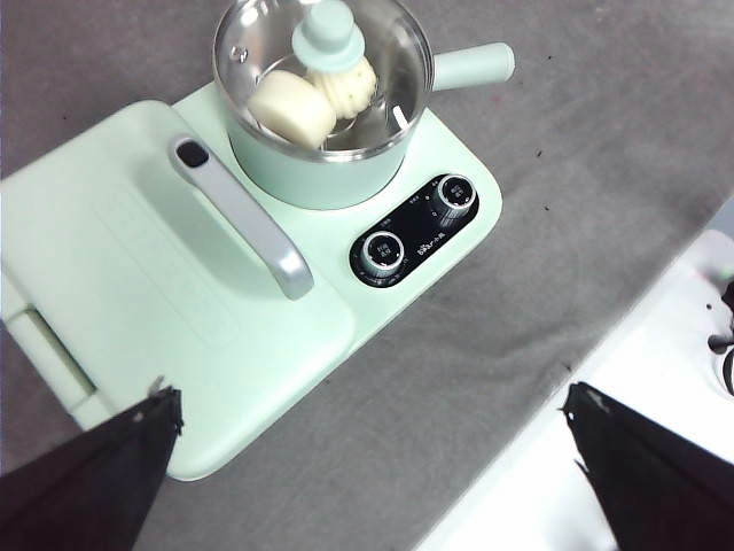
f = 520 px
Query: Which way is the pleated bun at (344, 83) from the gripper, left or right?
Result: Hmm, left.
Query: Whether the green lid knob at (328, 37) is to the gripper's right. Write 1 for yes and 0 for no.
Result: 0
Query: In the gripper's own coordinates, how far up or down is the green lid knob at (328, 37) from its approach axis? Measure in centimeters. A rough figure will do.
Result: The up/down move of the end effector in its own frame that lines it up with the green lid knob at (328, 37) is 10 cm up.
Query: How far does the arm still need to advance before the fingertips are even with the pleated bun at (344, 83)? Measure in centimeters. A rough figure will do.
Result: Approx. 29 cm.
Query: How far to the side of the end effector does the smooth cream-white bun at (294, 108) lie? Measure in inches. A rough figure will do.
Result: My estimate is 2 in left.
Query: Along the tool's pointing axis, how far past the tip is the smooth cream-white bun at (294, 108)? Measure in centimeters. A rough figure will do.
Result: 28 cm along the approach axis.
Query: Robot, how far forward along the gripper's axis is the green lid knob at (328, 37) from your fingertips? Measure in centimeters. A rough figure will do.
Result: The green lid knob at (328, 37) is 27 cm ahead.
